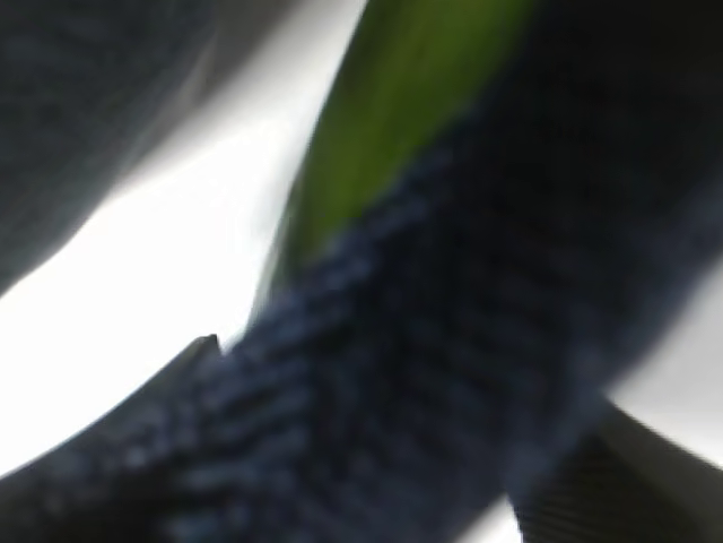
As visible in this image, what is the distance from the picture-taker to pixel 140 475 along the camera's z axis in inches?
2.86

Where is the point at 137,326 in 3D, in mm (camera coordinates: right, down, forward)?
(-67, 22, 165)

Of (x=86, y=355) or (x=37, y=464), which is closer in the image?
(x=37, y=464)

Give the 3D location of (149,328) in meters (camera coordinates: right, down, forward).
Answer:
(-0.063, 0.023, 0.164)

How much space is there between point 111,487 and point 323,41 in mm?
95

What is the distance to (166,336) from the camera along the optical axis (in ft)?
0.535

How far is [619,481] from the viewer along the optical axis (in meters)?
0.068

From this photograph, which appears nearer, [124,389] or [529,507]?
[529,507]

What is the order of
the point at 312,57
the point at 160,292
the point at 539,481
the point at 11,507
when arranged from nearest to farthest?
the point at 11,507 → the point at 539,481 → the point at 312,57 → the point at 160,292

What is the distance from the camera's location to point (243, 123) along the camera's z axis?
0.440 ft

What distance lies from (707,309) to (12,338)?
7.58 inches

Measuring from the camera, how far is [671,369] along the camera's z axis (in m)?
0.120

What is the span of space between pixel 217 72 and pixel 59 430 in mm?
134

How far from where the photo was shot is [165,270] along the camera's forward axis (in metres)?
0.155

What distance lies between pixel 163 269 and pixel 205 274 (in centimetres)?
1.4

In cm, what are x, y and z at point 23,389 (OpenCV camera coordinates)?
(-11.1, 4.5, 18.2)

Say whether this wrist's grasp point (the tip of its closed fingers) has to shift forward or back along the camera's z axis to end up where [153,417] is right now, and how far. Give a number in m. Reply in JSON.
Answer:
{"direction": "back", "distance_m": 0.038}

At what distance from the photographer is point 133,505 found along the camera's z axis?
2.75 inches

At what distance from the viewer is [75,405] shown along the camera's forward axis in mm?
180

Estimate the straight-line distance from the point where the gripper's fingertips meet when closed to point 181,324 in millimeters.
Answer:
64

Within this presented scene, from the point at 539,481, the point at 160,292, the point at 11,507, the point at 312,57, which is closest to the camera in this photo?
the point at 11,507

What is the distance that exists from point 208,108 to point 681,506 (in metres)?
0.122

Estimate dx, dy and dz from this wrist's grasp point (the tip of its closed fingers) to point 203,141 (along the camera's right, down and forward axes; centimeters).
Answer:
(-3.9, -5.3, 1.8)

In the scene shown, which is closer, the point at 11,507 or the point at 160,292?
the point at 11,507

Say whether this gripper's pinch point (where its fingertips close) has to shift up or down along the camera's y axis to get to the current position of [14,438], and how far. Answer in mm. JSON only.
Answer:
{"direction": "down", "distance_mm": 39}

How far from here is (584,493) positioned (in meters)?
0.075
